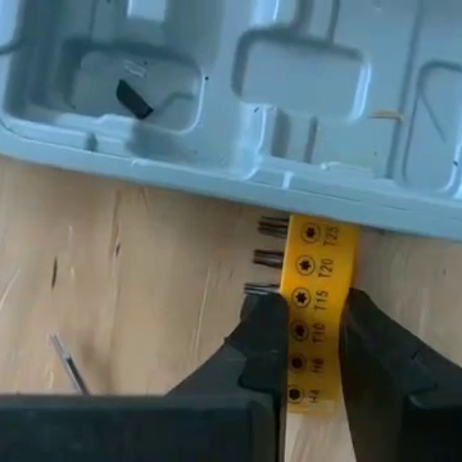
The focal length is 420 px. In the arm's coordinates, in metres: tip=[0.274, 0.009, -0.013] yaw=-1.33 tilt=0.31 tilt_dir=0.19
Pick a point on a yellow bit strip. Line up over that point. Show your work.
Yellow bit strip: pixel (313, 320)
Where the gripper would land: (308, 307)
Error right in the picture ≈ 0.000 m
Error up in the picture ≈ 0.000 m
Picture right, in the arm's axes = (cos(yaw), sin(yaw)) = (cos(-1.33), sin(-1.33)) = (0.238, -0.971)
Picture up, in the arm's axes = (-sin(yaw), cos(yaw)) = (0.971, 0.238)
Move = error right × picture right + error up × picture up = 0.000 × (0.238, -0.971) + 0.000 × (0.971, 0.238) = (0.000, 0.000) m
New position = tip + move = (0.274, 0.009) + (0.000, 0.000) = (0.274, 0.009) m
Distance to move = √(0.000² + 0.000²) = 0.000 m
Already lined up (within 0.02 m)? 0.000 < 0.02, so yes
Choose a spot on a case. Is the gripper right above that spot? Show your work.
Case: pixel (280, 104)
Where the gripper would land: (308, 307)
Error right in the picture ≈ -0.007 m
Error up in the picture ≈ 0.051 m
Picture right, in the arm's axes = (cos(yaw), sin(yaw)) = (cos(-1.33), sin(-1.33)) = (0.238, -0.971)
Picture up, in the arm's axes = (-sin(yaw), cos(yaw)) = (0.971, 0.238)
Move = error right × picture right + error up × picture up = -0.007 × (0.238, -0.971) + 0.051 × (0.971, 0.238) = (0.048, 0.019) m
New position = tip + move = (0.274, 0.009) + (0.048, 0.019) = (0.322, 0.028) m
Distance to move = √(0.048² + 0.019²) = 0.052 m
Lined up (within 0.02 m)? 0.052 ≥ 0.02, so no
